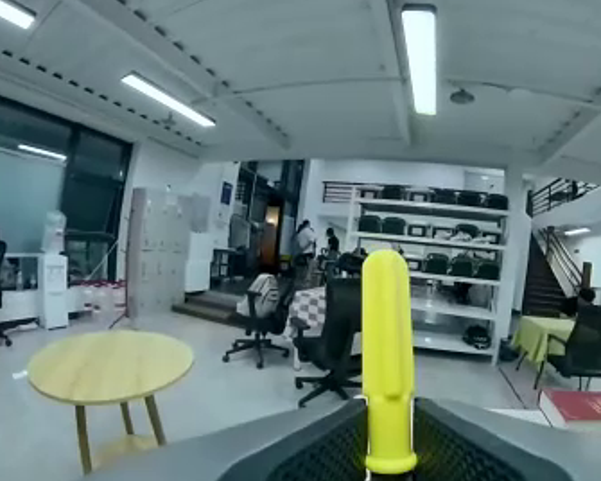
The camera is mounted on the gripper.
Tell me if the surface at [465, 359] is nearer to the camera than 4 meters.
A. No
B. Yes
B
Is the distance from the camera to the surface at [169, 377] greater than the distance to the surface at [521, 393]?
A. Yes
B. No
B
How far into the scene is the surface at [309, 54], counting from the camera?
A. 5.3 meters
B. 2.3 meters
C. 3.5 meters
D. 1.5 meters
B
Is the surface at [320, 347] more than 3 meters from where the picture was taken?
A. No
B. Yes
A
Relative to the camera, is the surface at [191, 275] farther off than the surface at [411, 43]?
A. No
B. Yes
B
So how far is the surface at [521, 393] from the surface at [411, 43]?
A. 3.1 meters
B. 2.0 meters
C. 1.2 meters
A
